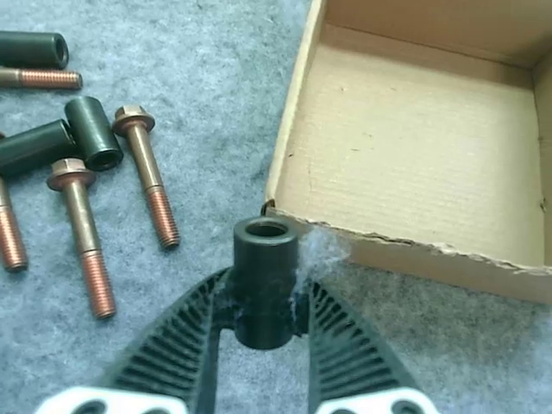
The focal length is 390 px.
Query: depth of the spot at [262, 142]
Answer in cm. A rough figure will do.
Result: Roughly 21 cm.
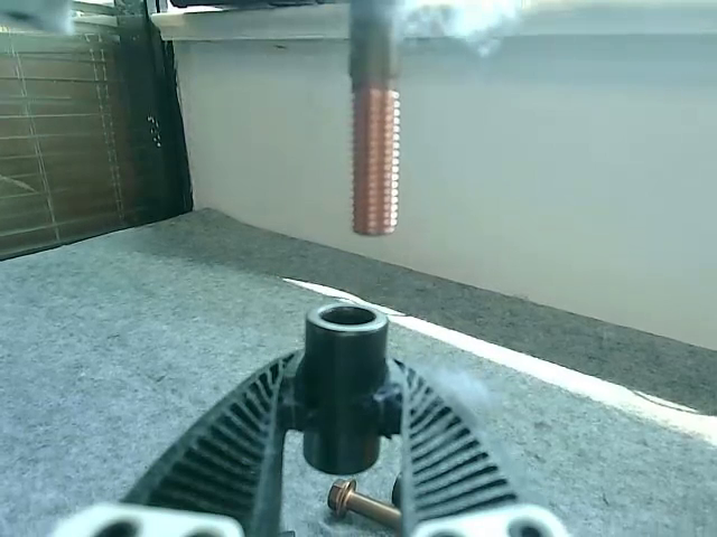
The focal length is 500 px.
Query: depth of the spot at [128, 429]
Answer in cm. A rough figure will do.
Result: Roughly 33 cm.
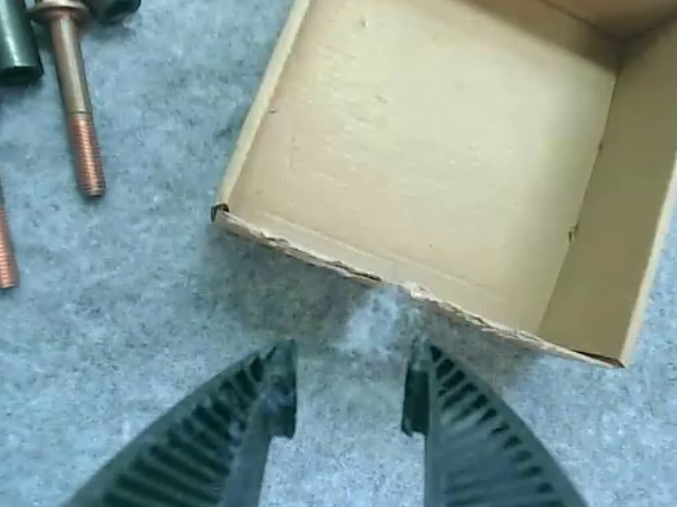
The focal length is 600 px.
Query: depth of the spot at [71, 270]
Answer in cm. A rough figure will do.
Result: Roughly 22 cm.
